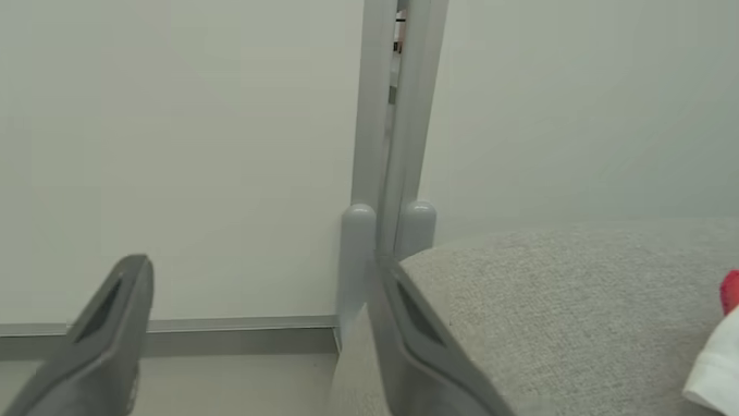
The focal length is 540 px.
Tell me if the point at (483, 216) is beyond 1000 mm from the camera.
No.
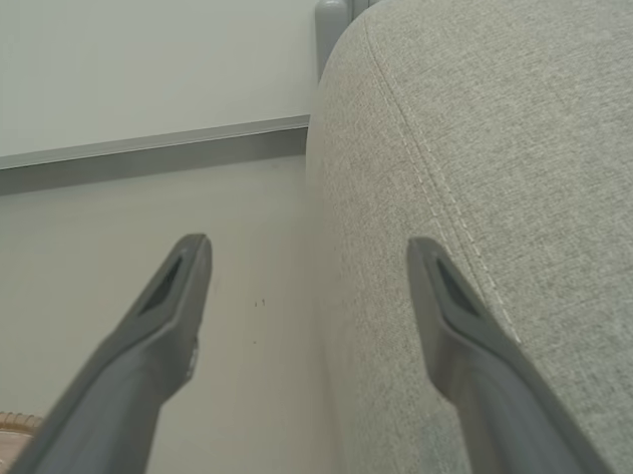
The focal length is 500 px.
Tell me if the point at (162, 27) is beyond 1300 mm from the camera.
No.
